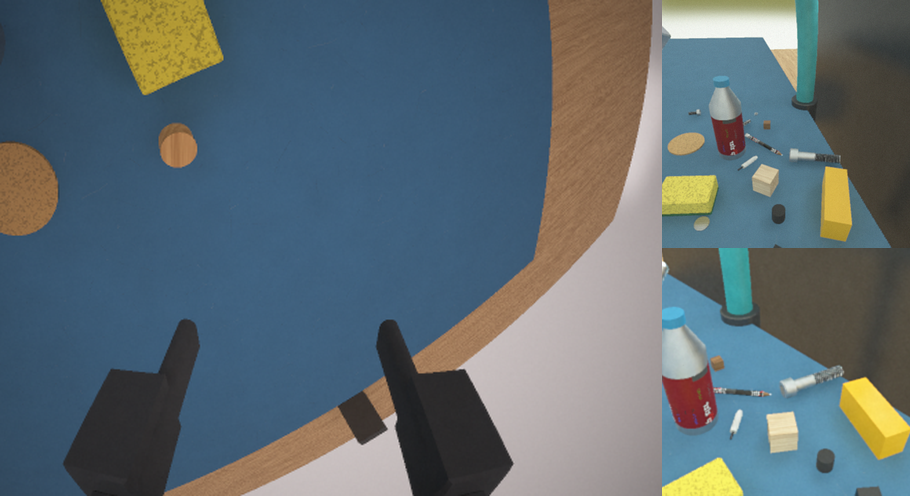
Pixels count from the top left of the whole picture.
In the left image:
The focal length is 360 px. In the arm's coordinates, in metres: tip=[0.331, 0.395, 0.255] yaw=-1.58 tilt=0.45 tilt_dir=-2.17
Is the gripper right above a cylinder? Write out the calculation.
Cylinder: pixel (177, 145)
Where the gripper would land: (196, 149)
Error right in the image ≈ -0.014 m
Error up in the image ≈ 0.007 m
Image right, in the arm's axes = (cos(yaw), sin(yaw)) = (cos(-1.58), sin(-1.58)) = (-0.009, -1.000)
Image up, in the arm's axes = (-sin(yaw), cos(yaw)) = (1.000, -0.009)
Move = error right × image right + error up × image up = -0.014 × (-0.009, -1.000) + 0.007 × (1.000, -0.009) = (0.007, 0.014) m
Goal = tip + move = (0.331, 0.395) + (0.007, 0.014) = (0.338, 0.409) m
Distance to move = √(0.007² + 0.014²) = 0.016 m
Lined up (within 0.02 m)? 0.016 < 0.02, so yes
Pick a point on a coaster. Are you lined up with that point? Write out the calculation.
Coaster: pixel (12, 188)
Where the gripper would land: (196, 149)
Error right in the image ≈ -0.158 m
Error up in the image ≈ -0.002 m
Image right, in the arm's axes = (cos(yaw), sin(yaw)) = (cos(-1.58), sin(-1.58)) = (-0.009, -1.000)
Image up, in the arm's axes = (-sin(yaw), cos(yaw)) = (1.000, -0.009)
Move = error right × image right + error up × image up = -0.158 × (-0.009, -1.000) + (-0.002) × (1.000, -0.009) = (-0.001, 0.158) m
Goal = tip + move = (0.331, 0.395) + (-0.001, 0.158) = (0.330, 0.553) m
Distance to move = √((-0.001)² + 0.158²) = 0.158 m
Lined up (within 0.02 m)? 0.158 ≥ 0.02, so no
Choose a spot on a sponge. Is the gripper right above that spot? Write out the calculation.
Sponge: pixel (163, 39)
Where the gripper would land: (196, 149)
Error right in the image ≈ -0.016 m
Error up in the image ≈ 0.087 m
Image right, in the arm's axes = (cos(yaw), sin(yaw)) = (cos(-1.58), sin(-1.58)) = (-0.009, -1.000)
Image up, in the arm's axes = (-sin(yaw), cos(yaw)) = (1.000, -0.009)
Move = error right × image right + error up × image up = -0.016 × (-0.009, -1.000) + 0.087 × (1.000, -0.009) = (0.087, 0.015) m
Goal = tip + move = (0.331, 0.395) + (0.087, 0.015) = (0.418, 0.410) m
Distance to move = √(0.087² + 0.015²) = 0.088 m
Lined up (within 0.02 m)? 0.088 ≥ 0.02, so no
